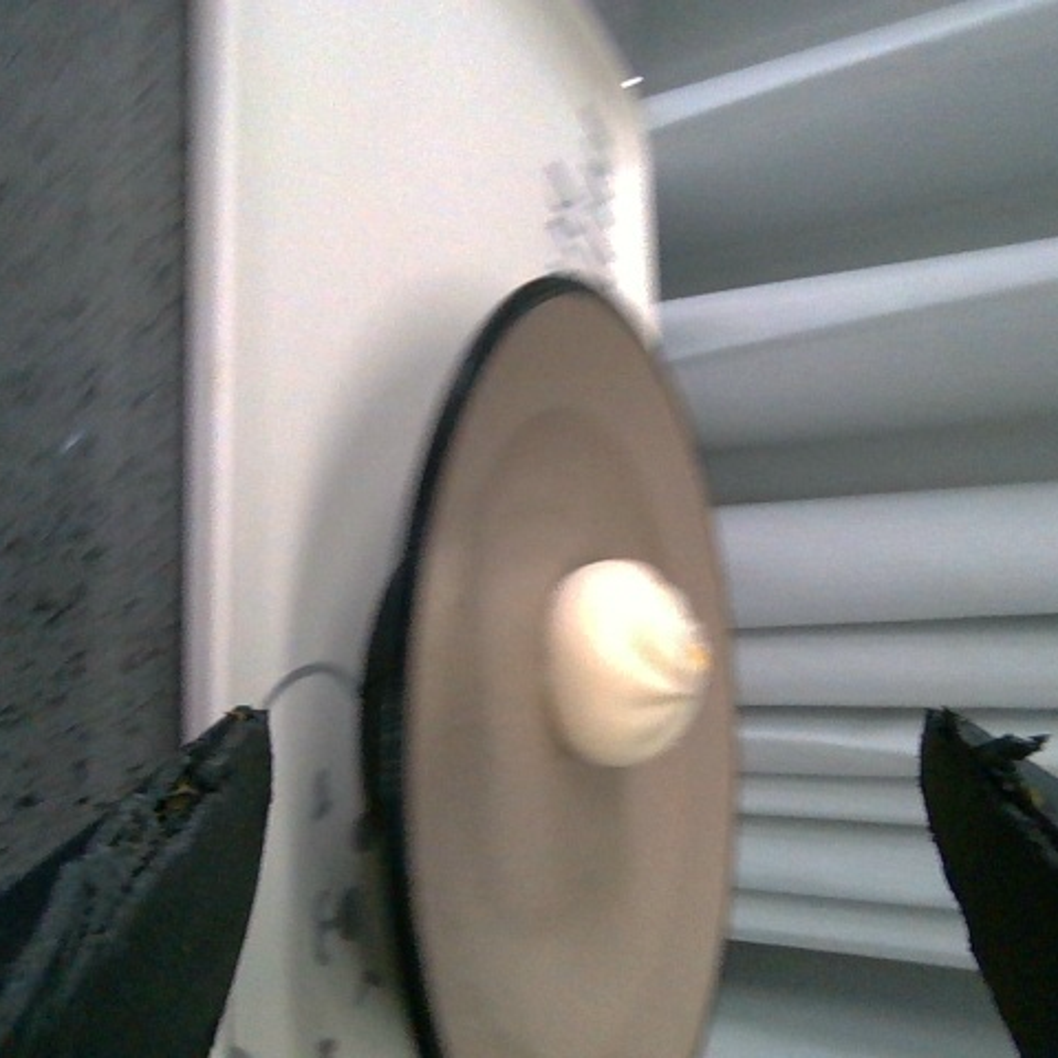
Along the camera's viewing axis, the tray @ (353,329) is 221 mm out.
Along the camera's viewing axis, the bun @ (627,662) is 234 mm out.
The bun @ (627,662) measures 47 mm across.
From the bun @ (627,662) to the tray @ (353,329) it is 111 mm.
